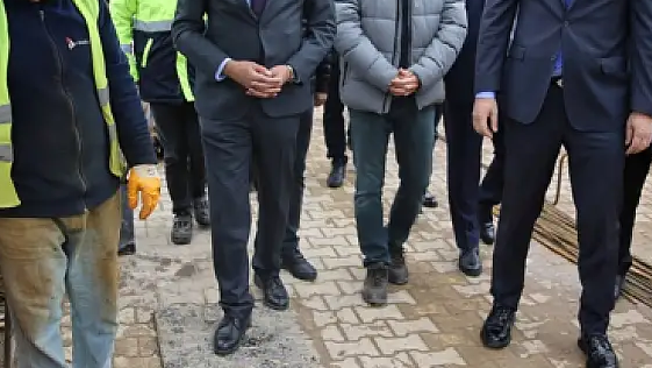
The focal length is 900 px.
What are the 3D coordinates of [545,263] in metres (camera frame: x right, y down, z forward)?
(1.33, 0.48, 5.46)

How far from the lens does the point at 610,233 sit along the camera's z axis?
4051 millimetres

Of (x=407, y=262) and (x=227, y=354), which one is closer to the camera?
(x=227, y=354)

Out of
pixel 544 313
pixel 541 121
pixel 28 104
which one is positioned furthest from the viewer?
pixel 544 313

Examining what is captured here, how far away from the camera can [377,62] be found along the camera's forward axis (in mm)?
4584

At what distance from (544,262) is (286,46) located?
7.45ft

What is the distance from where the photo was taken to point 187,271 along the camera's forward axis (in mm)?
5228

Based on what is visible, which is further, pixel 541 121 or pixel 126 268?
pixel 126 268

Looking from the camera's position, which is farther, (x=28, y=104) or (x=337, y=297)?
(x=337, y=297)

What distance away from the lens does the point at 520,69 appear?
13.1ft

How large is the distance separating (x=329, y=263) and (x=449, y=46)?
151 centimetres

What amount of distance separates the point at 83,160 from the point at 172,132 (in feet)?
8.10

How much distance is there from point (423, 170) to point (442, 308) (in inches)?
28.8

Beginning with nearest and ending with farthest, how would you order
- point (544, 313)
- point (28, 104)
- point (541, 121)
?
1. point (28, 104)
2. point (541, 121)
3. point (544, 313)

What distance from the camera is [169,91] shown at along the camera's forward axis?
5.41 m

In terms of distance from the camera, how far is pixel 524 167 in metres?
4.12

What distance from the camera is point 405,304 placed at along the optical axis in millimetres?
4856

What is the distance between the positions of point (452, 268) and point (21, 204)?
292 centimetres

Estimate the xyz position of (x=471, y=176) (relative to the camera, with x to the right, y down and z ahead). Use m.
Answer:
(0.86, -0.05, 5.34)

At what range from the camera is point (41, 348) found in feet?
10.9

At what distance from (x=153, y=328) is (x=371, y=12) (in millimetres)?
1957

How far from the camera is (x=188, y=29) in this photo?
4.22m

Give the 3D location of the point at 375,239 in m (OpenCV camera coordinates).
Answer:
(0.27, 0.29, 4.87)
